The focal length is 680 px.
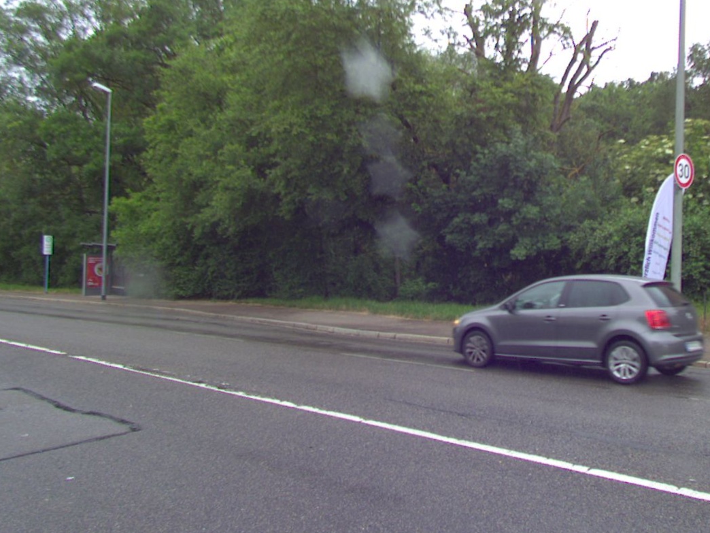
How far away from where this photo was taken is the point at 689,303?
805 centimetres

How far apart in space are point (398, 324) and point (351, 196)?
6.74m

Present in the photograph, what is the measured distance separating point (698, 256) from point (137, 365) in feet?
43.2

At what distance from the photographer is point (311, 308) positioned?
83.3ft

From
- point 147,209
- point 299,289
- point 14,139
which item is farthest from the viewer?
point 14,139

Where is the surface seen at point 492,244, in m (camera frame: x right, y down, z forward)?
(3.99, -0.60, 19.26)

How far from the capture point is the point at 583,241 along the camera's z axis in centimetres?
1824

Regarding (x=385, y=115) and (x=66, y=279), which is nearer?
(x=385, y=115)

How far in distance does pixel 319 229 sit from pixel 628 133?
1569 inches

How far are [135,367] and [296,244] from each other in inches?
759

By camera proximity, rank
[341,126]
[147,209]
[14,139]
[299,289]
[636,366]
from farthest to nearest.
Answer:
[14,139]
[147,209]
[299,289]
[341,126]
[636,366]

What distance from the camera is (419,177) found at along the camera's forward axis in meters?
21.5

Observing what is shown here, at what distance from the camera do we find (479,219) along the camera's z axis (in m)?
19.3

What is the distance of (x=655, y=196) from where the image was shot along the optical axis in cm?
1850

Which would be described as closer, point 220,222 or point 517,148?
point 517,148

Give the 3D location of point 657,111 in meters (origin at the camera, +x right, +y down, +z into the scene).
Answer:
(22.96, -11.43, 48.59)

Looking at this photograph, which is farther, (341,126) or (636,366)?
(341,126)

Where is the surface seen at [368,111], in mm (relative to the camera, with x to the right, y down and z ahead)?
(450, -4436, 20021)

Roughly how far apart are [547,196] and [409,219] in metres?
5.20

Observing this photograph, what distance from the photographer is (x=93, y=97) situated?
54733mm

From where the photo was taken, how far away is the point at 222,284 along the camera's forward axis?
107 feet

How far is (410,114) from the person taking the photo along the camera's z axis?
20.0 meters

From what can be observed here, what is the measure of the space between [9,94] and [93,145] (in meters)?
10.3
